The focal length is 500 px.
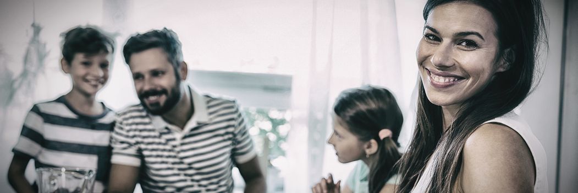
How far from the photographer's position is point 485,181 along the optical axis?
0.71m

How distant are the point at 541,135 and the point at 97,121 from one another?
4.38ft

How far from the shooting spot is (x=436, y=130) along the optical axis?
1.01 m

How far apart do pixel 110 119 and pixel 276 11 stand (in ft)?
1.90

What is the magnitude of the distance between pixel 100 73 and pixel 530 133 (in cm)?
113

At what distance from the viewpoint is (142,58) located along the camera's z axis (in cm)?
140

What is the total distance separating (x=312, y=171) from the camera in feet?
5.06

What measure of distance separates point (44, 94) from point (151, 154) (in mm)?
371

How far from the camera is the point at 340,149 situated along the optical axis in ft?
4.74

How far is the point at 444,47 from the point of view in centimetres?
89

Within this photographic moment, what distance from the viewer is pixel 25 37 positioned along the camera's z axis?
148 centimetres

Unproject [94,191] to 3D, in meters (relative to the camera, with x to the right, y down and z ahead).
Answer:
(-0.55, 0.27, 1.42)

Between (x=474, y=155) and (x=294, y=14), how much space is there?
888mm

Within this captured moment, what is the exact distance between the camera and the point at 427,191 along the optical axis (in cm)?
86

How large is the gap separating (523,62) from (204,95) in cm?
90

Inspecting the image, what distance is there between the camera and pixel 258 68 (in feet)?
4.99

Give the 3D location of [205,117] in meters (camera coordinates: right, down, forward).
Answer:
(-0.24, 0.06, 1.43)

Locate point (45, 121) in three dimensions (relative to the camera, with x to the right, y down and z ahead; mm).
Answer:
(-690, 71, 1416)
